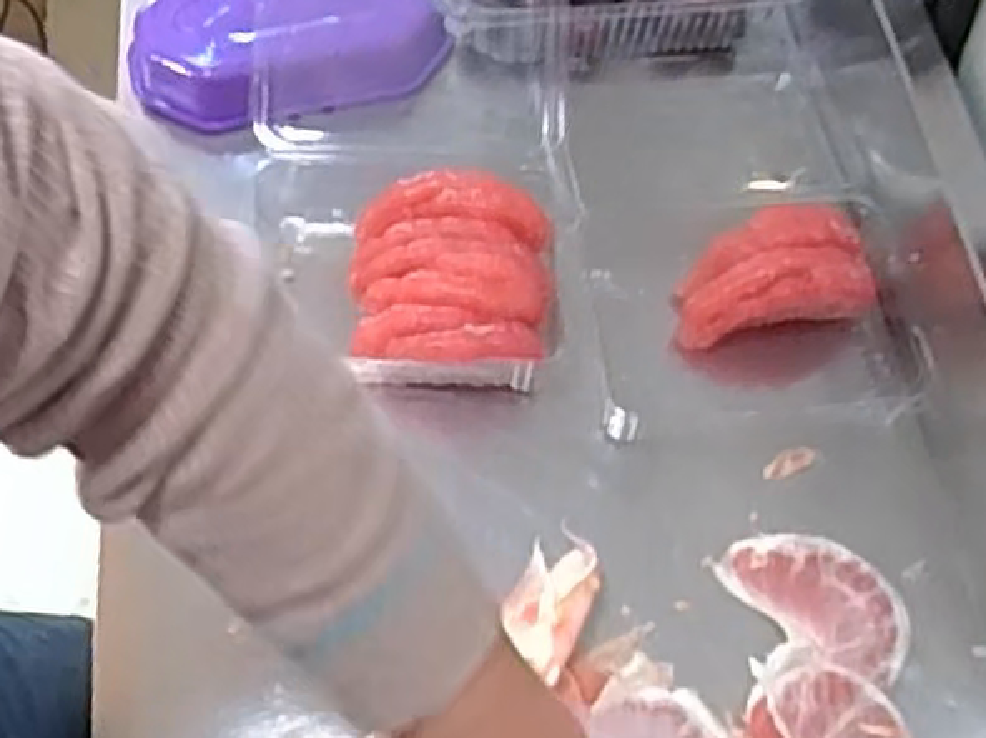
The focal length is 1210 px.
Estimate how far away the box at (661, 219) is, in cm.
65.9
